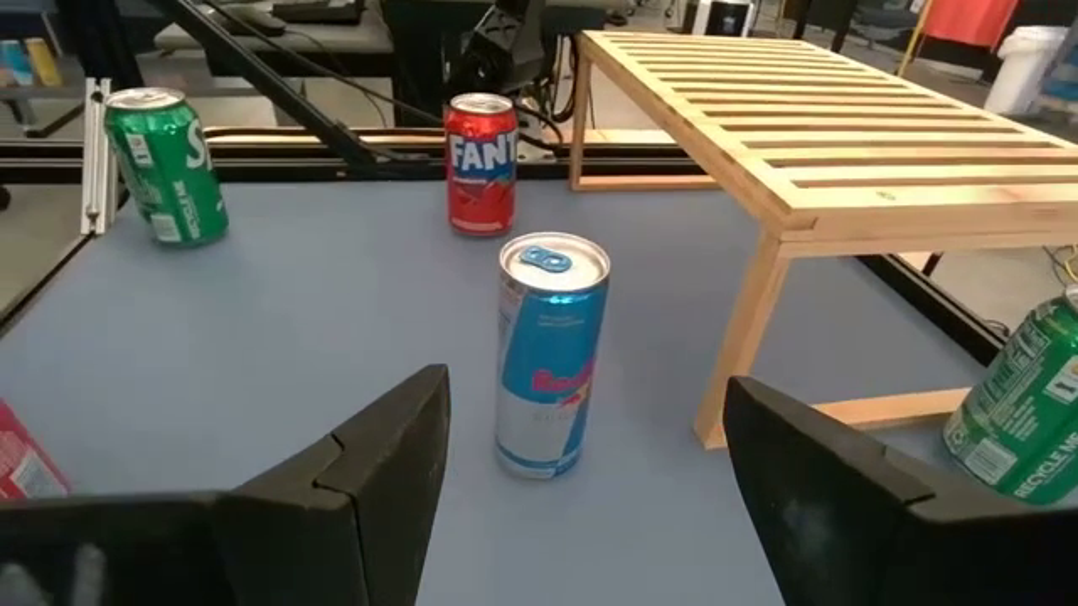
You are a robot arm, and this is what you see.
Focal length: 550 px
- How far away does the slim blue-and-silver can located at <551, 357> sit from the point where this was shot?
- 25.7 centimeters.
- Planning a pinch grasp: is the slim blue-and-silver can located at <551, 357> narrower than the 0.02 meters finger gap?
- no
